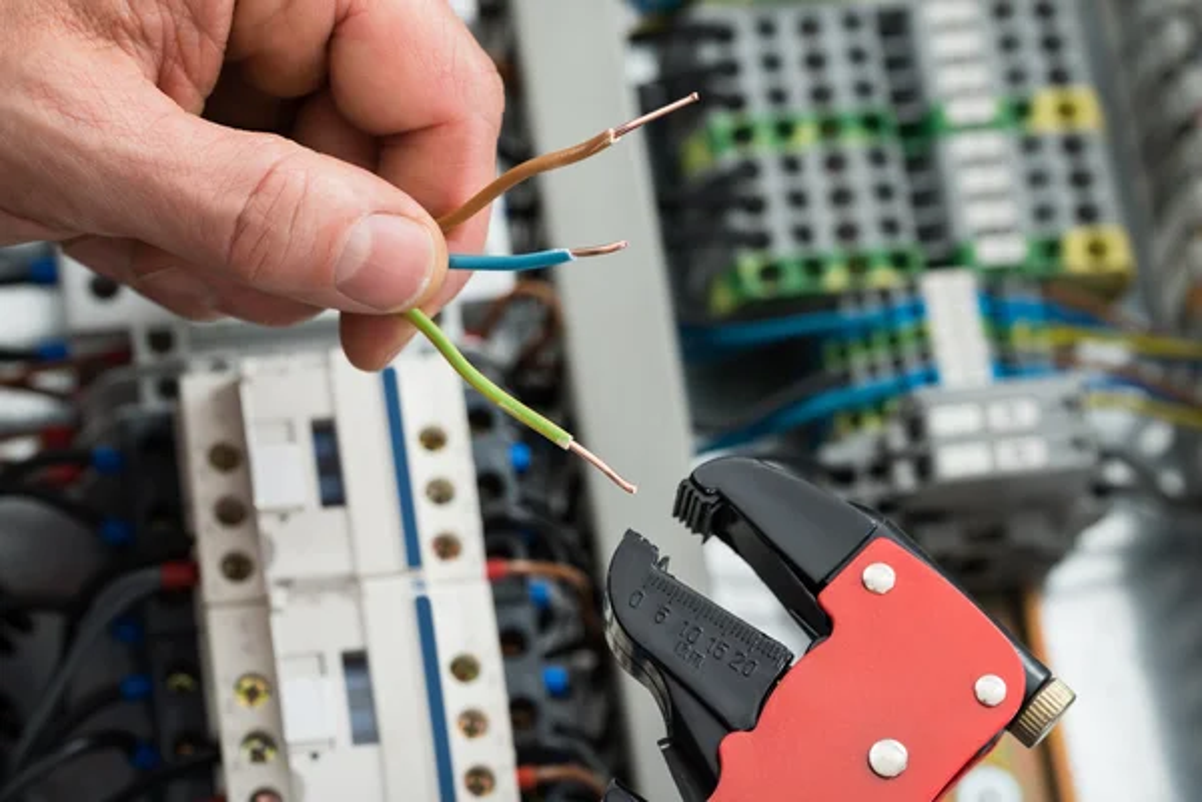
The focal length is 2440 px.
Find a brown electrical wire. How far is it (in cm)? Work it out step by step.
Location: (553, 163)
Opposite edges: (439, 221), (696, 93)
Span in the image = √((696 − 439)² + (221 − 93)²) = 287 px
Real span ≈ 4.9 cm
Depth = focal length × real span / span in the image = 2440 × 4.9 / 287 = 41.7 cm
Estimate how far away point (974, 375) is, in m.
0.59
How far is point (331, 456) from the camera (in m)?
0.49
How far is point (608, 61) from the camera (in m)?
0.56
